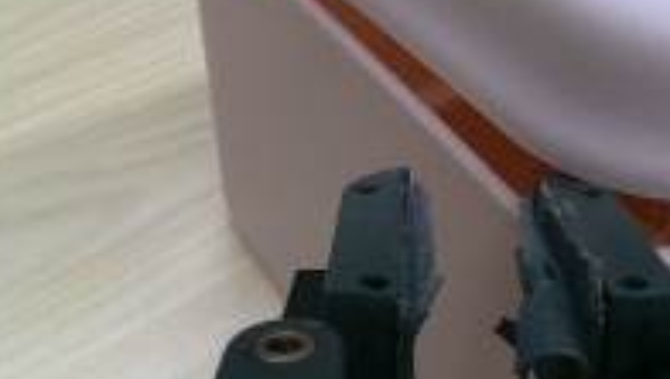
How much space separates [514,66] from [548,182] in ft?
0.053

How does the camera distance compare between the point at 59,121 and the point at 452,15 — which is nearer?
the point at 452,15

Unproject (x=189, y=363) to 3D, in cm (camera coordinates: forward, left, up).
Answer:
(23.1, 4.4, -5.3)

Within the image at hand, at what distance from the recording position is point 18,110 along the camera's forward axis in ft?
0.994

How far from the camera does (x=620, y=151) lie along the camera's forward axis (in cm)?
9.0

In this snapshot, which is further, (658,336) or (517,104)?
(517,104)

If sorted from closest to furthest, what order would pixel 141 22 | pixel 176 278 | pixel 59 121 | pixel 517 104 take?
pixel 517 104, pixel 176 278, pixel 59 121, pixel 141 22

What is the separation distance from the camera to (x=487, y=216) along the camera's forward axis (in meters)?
0.106

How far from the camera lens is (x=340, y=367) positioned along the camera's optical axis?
0.068 m

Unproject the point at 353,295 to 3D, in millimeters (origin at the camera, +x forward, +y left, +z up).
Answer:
(76, -2, -11)

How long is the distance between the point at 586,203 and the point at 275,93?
0.342 feet

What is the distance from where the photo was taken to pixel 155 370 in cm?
22.9

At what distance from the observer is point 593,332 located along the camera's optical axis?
0.249ft

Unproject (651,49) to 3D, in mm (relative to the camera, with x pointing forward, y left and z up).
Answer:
(84, -37, 17)

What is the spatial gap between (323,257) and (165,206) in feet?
0.305

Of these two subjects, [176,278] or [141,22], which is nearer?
[176,278]

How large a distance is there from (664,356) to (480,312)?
5.6 cm

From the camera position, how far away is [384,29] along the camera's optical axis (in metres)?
0.124

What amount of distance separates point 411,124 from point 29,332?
169 millimetres

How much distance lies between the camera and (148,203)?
0.274 m

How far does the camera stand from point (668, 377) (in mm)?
72

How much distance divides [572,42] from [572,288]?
30 millimetres

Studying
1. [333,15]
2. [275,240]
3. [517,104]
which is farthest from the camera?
[275,240]
